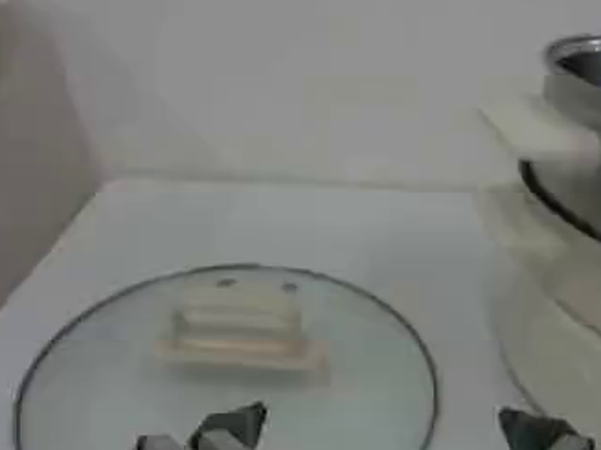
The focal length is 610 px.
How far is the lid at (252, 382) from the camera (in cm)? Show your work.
True size ~ 28.8 cm
Edges: (16, 449), (418, 336)
Size in pixels = sqrt((418 - 16)**2 + (449 - 336)**2) = 418 px
Distance from the camera = focal length * true size / size in pixels = 610 * 28.8 / 418 = 42.0 cm
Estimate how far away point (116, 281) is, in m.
0.53
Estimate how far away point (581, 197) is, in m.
0.33
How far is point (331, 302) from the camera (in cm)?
51.9
